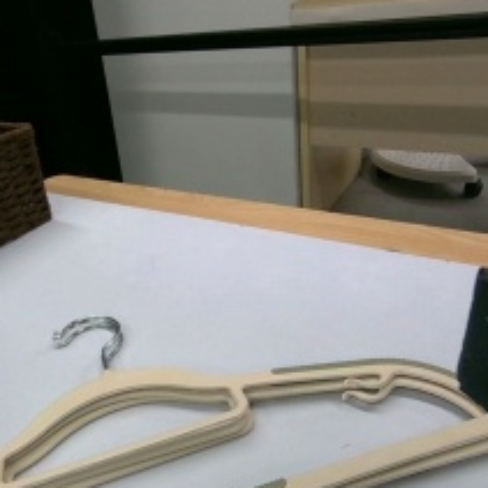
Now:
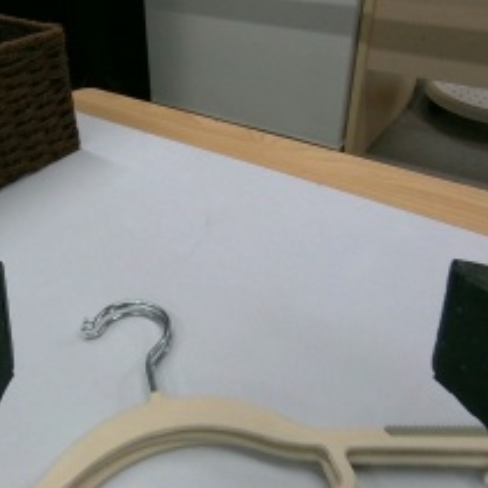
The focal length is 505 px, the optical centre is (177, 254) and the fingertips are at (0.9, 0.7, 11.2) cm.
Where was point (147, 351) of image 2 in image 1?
[102, 349]
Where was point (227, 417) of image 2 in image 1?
[158, 378]
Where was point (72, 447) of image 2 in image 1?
[45, 412]
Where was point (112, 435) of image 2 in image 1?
[73, 400]
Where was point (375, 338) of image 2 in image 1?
[276, 321]
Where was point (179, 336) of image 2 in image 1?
[128, 338]
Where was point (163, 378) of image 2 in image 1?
[115, 366]
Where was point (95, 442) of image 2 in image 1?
[62, 405]
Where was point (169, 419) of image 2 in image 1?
[115, 384]
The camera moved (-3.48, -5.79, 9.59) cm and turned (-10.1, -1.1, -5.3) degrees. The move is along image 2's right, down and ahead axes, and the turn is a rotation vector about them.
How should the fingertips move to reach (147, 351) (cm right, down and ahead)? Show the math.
In image 1: (102, 349)
Lens distortion: small
Corrected for the turn = (102, 349) rotated by (10.1, 1.1, 5.3) degrees = (109, 252)
Disparity in y = 252 − 351 = -99 px
Pixels from centre = 252 − 254 = -2 px
Depth = (focal length × move down − pixels from centre × move ahead) / disparity = (505 × (-5.79) − (-2) × 9.59) / (-99) = (-2923.95 − (-19.18)) / (-99) = -2904.77 / (-99) = 29.3 cm
Right of the camera = (x − centre x) × depth / focal length = (147 − 177) × 29.3 / 505 = -1.7 cm
Down from the camera = (y − centre y) × depth / focal length = (351 − 254) × 29.3 / 505 = 5.6 cm
Offset = (right, down, depth) − fingertips = (-1.7, 5.6, 29.3) − (0.9, 0.7, 11.2) = (-2.6, 4.9, 18.1) cm
Would closing now pinch that exact spot? no
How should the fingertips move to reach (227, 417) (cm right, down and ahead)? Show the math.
In image 1: (158, 378)
Lens distortion: small
Corrected for the turn = (158, 378) rotated by (10.1, 1.1, 5.3) degrees = (161, 285)
Disparity in y = 285 − 417 = -132 px
Pixels from centre = 285 − 254 = 31 px
Depth = (focal length × move down − pixels from centre × move ahead) / disparity = (505 × (-5.79) − 31 × 9.59) / (-132) = (-2923.95 − 297.29) / (-132) = -3221.24 / (-132) = 24.4 cm
Right of the camera = (x − centre x) × depth / focal length = (227 − 177) × 24.4 / 505 = 2.4 cm
Down from the camera = (y − centre y) × depth / focal length = (417 − 254) × 24.4 / 505 = 7.9 cm
Offset = (right, down, depth) − fingertips = (2.4, 7.9, 24.4) − (0.9, 0.7, 11.2) = (1.5, 7.2, 13.2) cm
Would closing now pinch that exact spot? no
